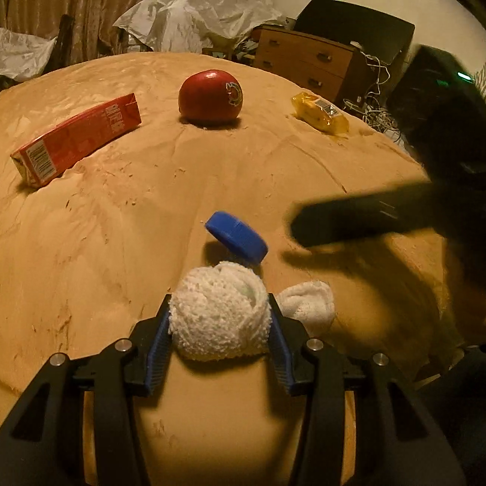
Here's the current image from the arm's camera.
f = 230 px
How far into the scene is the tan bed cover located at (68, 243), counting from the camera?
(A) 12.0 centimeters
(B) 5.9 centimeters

(A)

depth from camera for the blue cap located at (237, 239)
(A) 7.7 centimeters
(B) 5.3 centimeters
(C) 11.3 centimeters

(C)

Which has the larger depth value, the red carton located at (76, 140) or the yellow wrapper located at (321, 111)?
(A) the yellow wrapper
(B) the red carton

(A)

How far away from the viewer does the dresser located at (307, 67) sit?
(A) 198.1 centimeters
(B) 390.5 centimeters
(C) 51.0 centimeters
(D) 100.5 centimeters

(D)

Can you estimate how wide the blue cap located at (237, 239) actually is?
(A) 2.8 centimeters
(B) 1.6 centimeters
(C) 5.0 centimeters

(B)

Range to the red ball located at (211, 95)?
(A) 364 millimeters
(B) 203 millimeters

(B)

